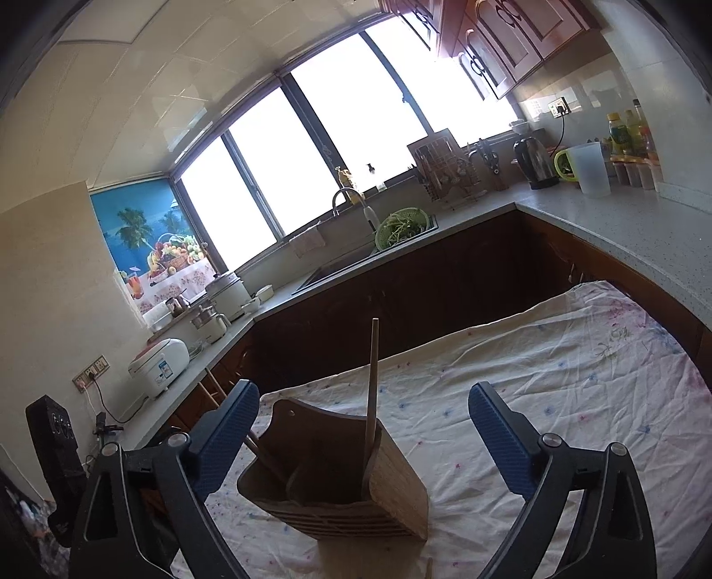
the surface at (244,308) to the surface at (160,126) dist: 147 centimetres.
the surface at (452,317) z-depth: 122 centimetres.
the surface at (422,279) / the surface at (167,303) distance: 162 centimetres.
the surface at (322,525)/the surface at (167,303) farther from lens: The surface at (167,303).
